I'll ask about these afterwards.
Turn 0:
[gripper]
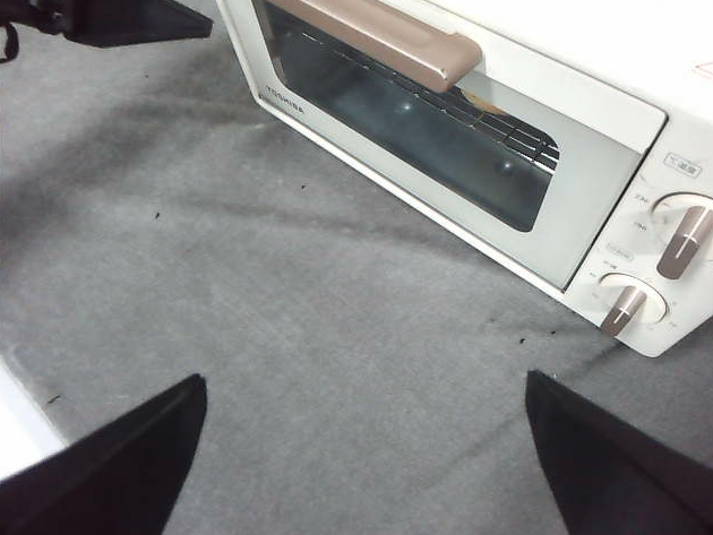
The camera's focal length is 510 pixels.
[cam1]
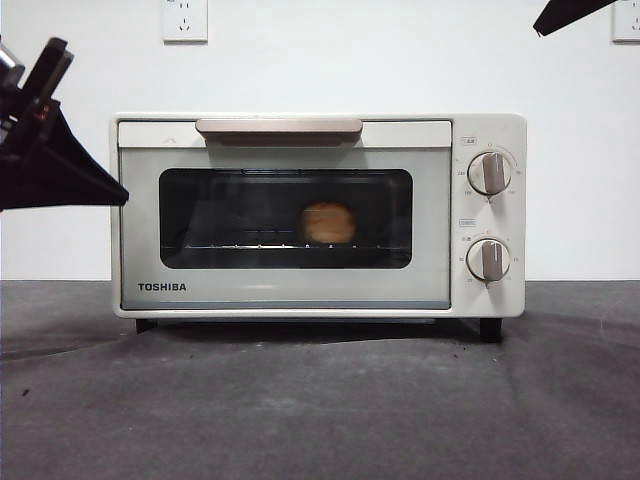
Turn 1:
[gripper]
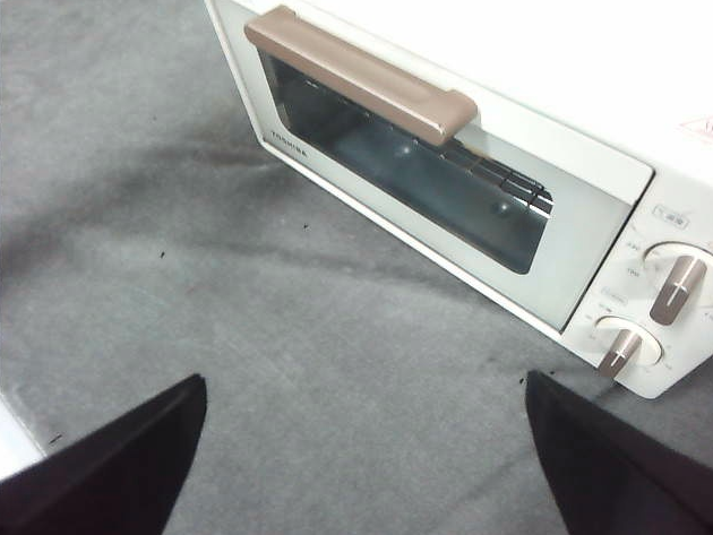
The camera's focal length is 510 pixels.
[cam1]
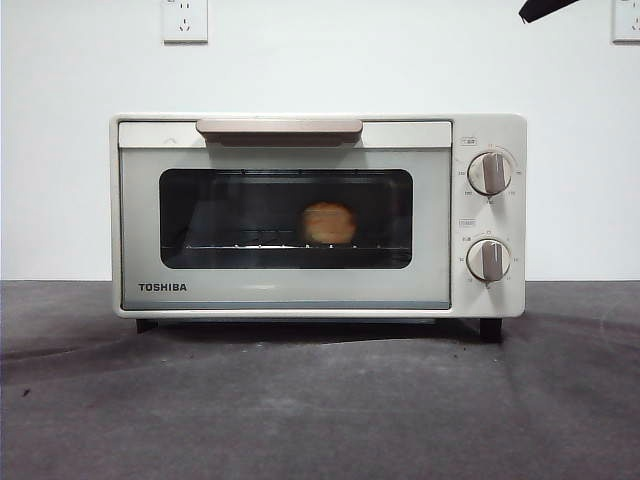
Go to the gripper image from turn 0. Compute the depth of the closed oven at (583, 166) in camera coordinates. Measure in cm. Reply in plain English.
The camera is separated from the closed oven at (583, 166) by 23.7 cm.

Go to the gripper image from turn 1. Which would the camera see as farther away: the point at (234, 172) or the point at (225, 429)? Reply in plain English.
Of the point at (234, 172) and the point at (225, 429), the more distant from the viewpoint is the point at (234, 172).

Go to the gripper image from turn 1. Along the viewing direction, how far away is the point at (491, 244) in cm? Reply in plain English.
The distance between the lens and the point at (491, 244) is 32.6 cm.

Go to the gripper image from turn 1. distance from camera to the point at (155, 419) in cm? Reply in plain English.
In camera coordinates, the point at (155, 419) has a depth of 9.8 cm.

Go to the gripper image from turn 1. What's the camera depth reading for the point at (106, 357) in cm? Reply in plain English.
Looking through the camera, the point at (106, 357) is about 40.1 cm away.

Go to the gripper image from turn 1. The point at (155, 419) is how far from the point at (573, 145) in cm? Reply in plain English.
The distance from the point at (573, 145) to the point at (155, 419) is 19.2 cm.

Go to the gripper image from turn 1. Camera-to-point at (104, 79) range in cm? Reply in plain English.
As far as I can tell, the point at (104, 79) is 58.0 cm from the camera.

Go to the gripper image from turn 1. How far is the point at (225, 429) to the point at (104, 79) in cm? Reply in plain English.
The segment joining the point at (225, 429) and the point at (104, 79) has a length of 43.5 cm.

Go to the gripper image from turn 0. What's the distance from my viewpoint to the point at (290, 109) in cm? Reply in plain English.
The point at (290, 109) is at a depth of 42.5 cm.

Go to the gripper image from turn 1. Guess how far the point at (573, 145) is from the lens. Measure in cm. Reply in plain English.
From the lens, the point at (573, 145) is about 21.5 cm away.

